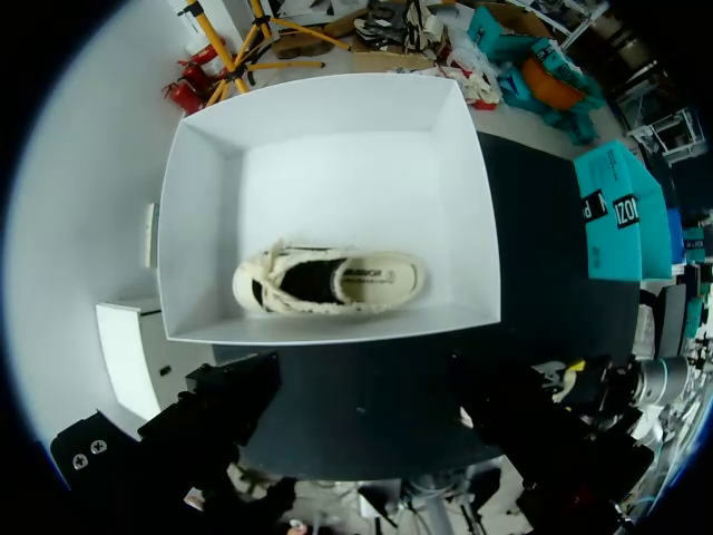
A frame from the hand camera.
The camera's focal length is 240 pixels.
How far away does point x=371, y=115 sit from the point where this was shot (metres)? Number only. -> 0.291
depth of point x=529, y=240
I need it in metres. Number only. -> 0.347
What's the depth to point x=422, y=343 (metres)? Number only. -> 0.346
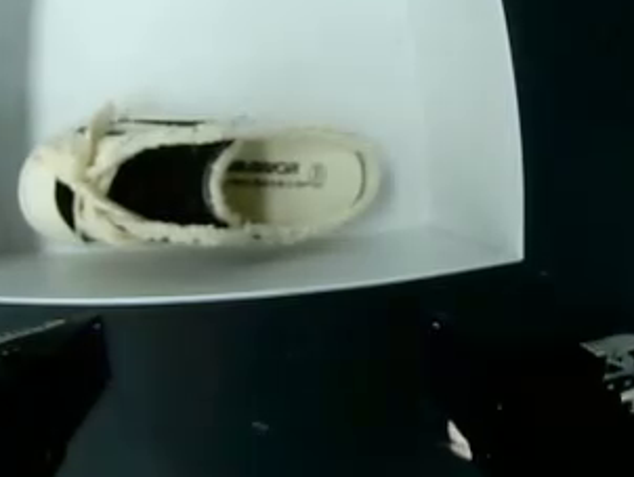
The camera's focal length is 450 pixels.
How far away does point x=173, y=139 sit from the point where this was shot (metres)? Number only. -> 0.244
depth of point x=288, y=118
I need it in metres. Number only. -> 0.332
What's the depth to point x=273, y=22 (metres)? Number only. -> 0.317
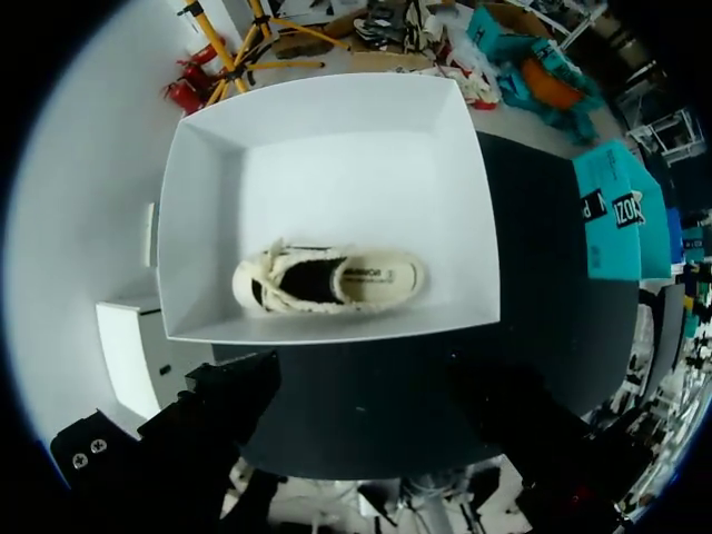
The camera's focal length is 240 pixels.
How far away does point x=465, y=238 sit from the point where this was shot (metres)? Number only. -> 0.273
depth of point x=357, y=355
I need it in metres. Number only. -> 0.345
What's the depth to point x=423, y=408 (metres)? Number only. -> 0.347
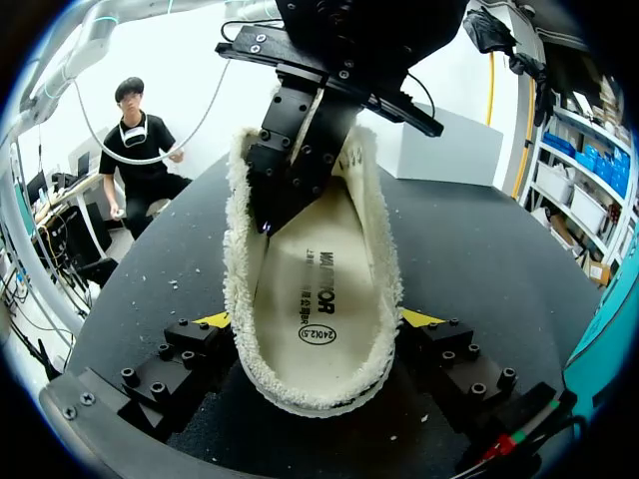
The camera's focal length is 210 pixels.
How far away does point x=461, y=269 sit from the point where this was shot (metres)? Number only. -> 0.160
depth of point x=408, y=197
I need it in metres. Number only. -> 0.282
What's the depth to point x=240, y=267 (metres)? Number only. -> 0.083
